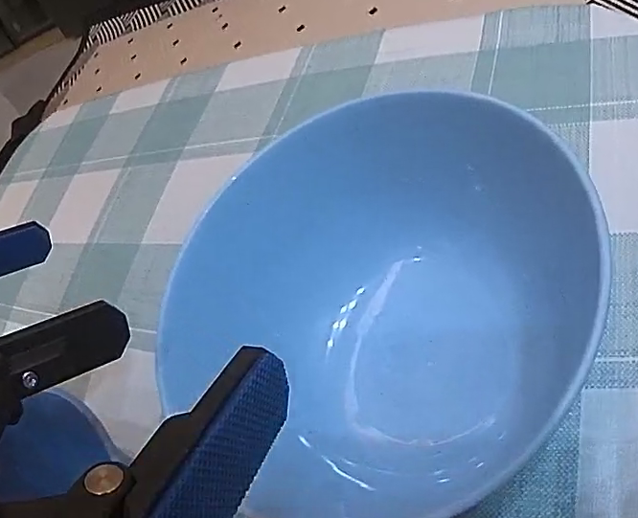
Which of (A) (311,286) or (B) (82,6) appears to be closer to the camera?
(A) (311,286)

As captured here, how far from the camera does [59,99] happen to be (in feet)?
6.647

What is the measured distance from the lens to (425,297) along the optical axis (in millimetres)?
268

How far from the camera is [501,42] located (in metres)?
0.367

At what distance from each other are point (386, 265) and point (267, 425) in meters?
0.176

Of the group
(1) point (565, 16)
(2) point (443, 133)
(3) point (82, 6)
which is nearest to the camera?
(2) point (443, 133)

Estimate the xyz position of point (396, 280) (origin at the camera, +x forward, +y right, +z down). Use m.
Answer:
(0.278, 0.037, 0.010)

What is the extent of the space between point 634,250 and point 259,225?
0.579 ft

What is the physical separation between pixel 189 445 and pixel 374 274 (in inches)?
7.84

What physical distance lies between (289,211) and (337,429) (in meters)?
0.099

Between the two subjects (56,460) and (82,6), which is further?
(82,6)

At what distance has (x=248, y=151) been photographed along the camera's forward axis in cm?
42.7

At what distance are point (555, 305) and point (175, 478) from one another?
0.579 ft

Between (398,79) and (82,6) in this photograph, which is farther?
(82,6)

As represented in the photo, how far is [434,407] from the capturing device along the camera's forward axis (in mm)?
243

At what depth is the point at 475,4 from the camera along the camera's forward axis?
117.5 centimetres

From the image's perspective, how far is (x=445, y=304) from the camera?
26.2cm

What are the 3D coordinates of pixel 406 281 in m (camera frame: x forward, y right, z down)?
(0.275, 0.041, 0.010)

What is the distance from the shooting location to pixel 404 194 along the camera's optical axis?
10.42 inches

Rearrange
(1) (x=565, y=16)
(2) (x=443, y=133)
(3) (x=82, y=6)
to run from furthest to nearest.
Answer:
(3) (x=82, y=6), (1) (x=565, y=16), (2) (x=443, y=133)

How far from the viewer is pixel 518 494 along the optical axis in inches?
8.73

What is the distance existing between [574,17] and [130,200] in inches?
14.44

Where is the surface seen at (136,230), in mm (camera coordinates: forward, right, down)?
(439, -143, -18)
